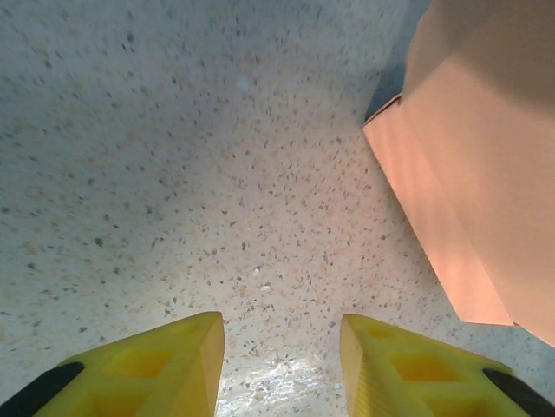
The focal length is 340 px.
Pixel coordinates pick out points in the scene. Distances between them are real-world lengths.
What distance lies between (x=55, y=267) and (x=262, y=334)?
10.9 cm

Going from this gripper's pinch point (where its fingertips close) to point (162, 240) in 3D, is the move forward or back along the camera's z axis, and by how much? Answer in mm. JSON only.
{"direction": "forward", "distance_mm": 79}

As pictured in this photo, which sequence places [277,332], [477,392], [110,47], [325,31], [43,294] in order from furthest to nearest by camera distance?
[325,31] > [277,332] > [110,47] > [43,294] > [477,392]

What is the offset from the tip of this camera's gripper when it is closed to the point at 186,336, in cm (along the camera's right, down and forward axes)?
(-2.2, -0.5, -1.8)

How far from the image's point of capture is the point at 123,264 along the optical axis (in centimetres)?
16.3

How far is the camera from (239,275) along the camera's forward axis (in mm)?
188

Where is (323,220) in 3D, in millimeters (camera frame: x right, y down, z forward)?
(30, 8, 216)

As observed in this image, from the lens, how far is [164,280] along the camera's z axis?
17.0 centimetres

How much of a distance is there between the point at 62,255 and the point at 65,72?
0.086 m

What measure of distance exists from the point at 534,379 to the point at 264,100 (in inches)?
13.31

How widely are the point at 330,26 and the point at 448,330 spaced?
241 mm

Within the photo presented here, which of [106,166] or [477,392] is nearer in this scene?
[477,392]

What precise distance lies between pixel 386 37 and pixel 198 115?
0.166 metres

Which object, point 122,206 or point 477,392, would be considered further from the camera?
point 122,206

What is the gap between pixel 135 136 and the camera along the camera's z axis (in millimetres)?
170

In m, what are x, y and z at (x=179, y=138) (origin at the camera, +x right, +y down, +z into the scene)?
(-0.052, -0.037, 0.180)

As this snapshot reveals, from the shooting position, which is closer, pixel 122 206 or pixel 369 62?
pixel 122 206

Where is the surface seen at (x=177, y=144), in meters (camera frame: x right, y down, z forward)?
(-0.053, -0.034, 0.179)

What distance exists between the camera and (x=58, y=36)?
0.521 feet

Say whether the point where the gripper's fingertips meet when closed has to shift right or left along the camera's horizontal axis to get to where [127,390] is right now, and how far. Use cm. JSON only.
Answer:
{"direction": "left", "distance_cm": 2.7}

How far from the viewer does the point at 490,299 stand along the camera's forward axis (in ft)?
0.605

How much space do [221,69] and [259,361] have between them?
16.7 cm

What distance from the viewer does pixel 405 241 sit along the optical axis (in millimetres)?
246

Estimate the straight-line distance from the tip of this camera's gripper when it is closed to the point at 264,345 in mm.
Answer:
107

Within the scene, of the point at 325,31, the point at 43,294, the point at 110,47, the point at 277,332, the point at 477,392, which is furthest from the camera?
the point at 325,31

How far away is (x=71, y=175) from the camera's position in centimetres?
15.6

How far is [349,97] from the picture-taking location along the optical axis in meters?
0.235
